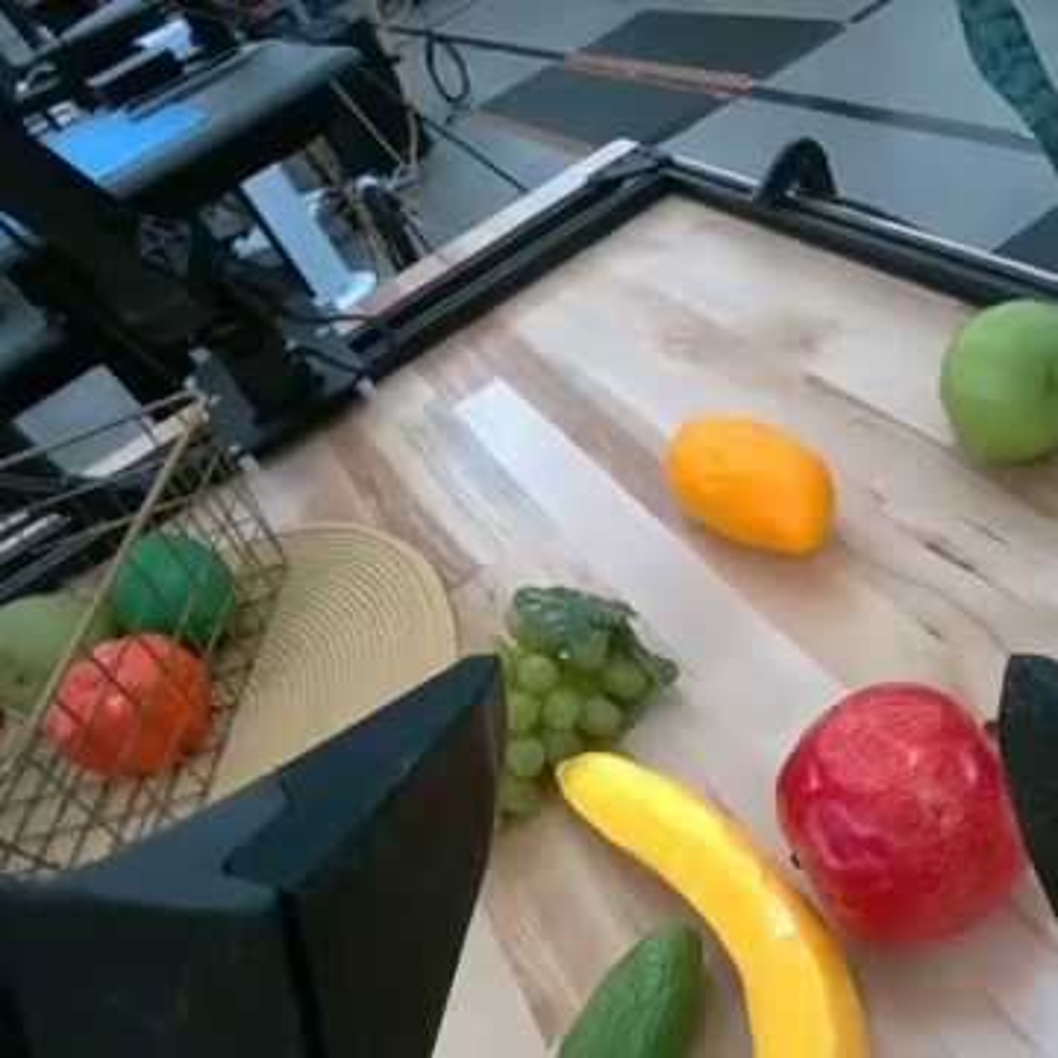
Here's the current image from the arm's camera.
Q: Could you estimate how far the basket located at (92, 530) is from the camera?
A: 0.715 m
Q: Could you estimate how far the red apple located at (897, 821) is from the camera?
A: 0.281 m
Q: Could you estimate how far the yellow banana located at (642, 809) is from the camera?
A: 0.358 m
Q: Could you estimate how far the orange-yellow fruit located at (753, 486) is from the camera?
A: 0.448 m
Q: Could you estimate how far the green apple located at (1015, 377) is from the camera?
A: 0.423 m
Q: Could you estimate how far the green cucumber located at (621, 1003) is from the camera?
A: 0.312 m
